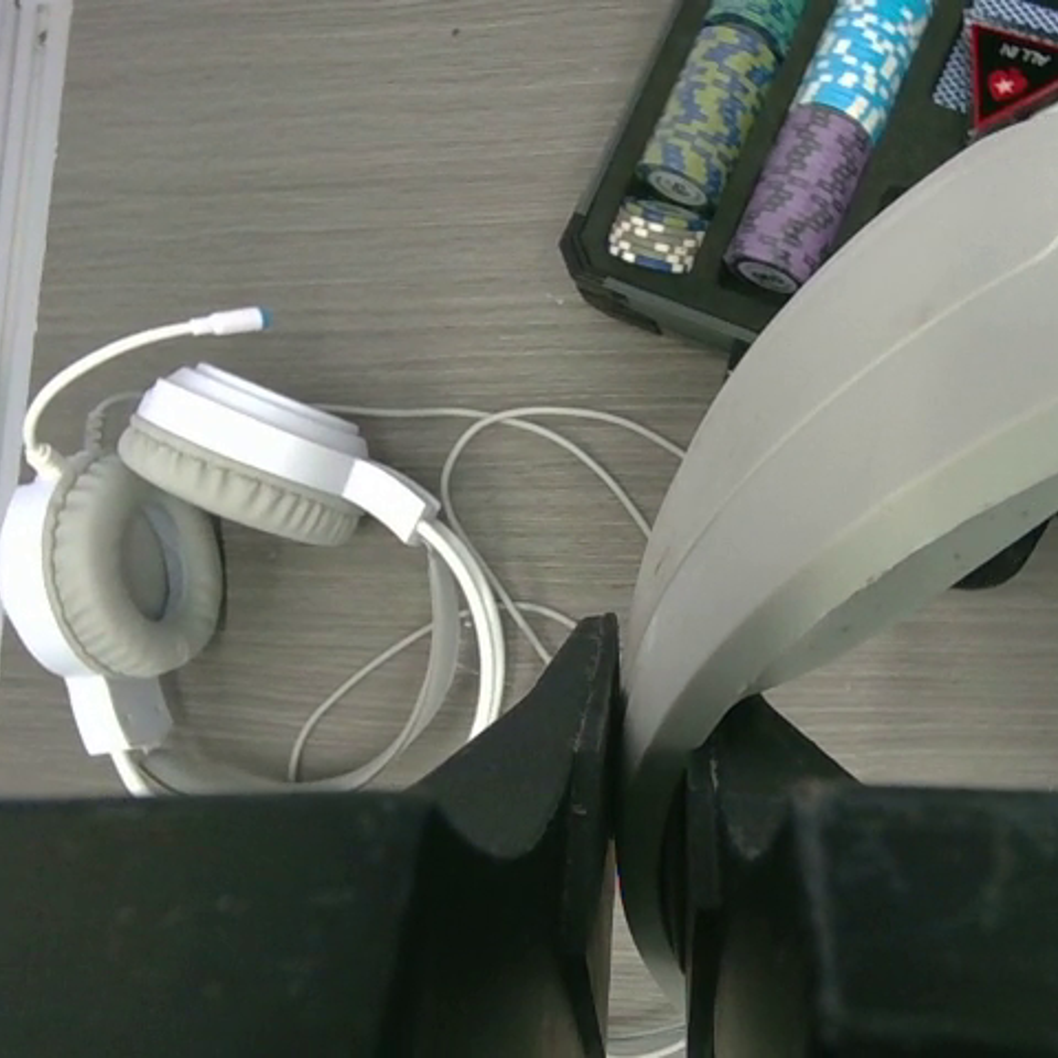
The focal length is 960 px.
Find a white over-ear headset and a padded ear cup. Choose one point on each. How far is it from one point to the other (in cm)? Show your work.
White over-ear headset: pixel (230, 452), depth ≈ 37.3 cm
Padded ear cup: pixel (133, 640), depth ≈ 39.2 cm
Gap in the image plane ≈ 9.0 cm
Depth gap = 39.2 - 37.3 = 1.9 cm
Total distance = sqrt(gap in the image plane^2 + depth gap^2) = sqrt(9.0^2 + 1.9^2) = 9.2 cm
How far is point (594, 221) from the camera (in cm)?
41.3
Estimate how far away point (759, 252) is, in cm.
38.5
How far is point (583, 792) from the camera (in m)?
0.082
